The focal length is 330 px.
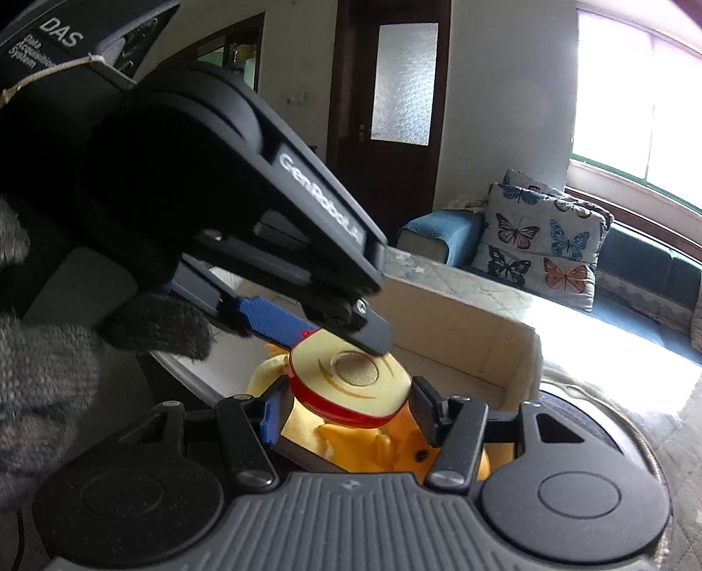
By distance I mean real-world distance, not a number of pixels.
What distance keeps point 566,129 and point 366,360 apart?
75.14 inches

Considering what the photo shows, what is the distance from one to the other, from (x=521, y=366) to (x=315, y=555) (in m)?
0.237

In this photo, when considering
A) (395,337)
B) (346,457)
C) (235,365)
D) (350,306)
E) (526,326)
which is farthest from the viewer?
(395,337)

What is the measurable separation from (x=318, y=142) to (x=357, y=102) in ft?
1.411

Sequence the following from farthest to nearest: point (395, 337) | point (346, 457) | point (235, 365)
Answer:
1. point (395, 337)
2. point (235, 365)
3. point (346, 457)

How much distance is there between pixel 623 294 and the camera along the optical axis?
121.7 cm

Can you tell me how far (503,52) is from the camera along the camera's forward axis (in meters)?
1.280

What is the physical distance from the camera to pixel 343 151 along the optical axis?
2206 millimetres

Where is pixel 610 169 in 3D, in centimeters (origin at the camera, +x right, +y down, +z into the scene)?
(184.1, -95.2, 161.0)

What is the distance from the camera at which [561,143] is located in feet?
4.393

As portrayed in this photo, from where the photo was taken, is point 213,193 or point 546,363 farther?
point 546,363

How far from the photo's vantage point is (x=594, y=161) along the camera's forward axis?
65.49 inches

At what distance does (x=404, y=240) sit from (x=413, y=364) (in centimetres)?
98.2

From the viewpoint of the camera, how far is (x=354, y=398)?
118mm

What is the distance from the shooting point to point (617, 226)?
4.037 feet

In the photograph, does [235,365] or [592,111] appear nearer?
[235,365]

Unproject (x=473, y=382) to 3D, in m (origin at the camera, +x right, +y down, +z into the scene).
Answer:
(0.107, 0.068, 0.266)

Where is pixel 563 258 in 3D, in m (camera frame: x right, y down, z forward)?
(0.932, -0.199, 1.202)

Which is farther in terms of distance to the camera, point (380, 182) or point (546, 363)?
point (380, 182)

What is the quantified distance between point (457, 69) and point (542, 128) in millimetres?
595

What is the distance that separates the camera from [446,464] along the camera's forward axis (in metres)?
0.062

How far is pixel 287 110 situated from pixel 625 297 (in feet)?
8.416

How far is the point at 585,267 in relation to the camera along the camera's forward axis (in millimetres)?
1160
